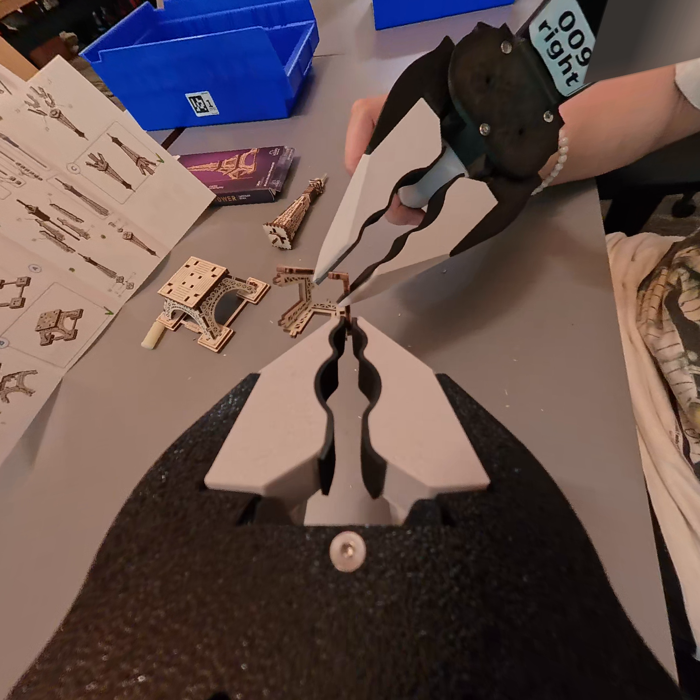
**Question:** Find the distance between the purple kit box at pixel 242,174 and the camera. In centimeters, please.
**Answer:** 36.2 cm.

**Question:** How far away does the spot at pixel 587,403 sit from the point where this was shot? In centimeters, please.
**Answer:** 20.1 cm.

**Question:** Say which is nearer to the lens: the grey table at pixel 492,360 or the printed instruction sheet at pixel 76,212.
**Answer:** The grey table.

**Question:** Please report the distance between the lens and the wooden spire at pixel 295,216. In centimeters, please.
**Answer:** 31.2 cm.

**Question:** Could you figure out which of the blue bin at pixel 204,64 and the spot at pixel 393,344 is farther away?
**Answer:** The blue bin at pixel 204,64.

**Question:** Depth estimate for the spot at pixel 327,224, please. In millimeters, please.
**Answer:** 325 mm.

